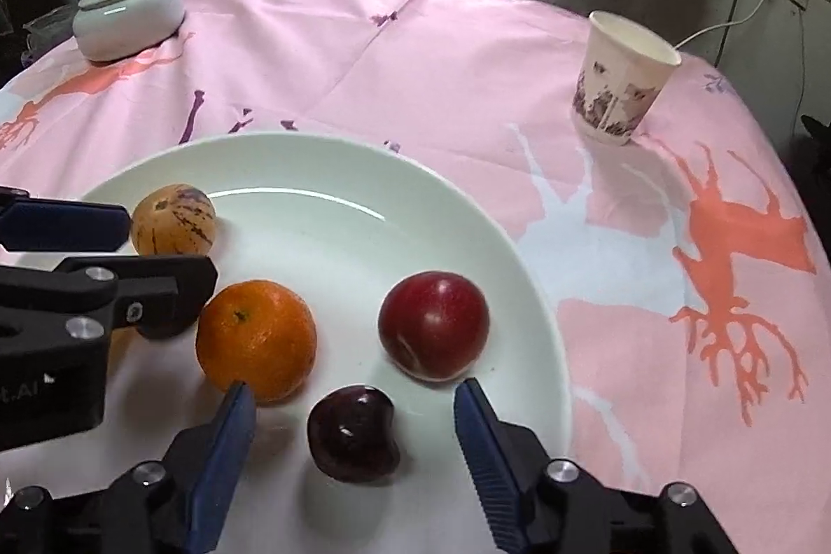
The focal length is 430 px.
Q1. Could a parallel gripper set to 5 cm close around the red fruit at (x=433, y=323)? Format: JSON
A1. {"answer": true}

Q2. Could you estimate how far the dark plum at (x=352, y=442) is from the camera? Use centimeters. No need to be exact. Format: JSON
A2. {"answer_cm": 13}

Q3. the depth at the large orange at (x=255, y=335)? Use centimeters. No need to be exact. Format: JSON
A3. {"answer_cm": 14}

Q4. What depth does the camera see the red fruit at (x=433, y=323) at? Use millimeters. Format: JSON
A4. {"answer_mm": 141}

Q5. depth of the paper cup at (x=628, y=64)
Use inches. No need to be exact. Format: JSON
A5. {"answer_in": 8}

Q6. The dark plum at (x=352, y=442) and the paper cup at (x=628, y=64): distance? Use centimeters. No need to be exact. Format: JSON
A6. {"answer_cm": 27}

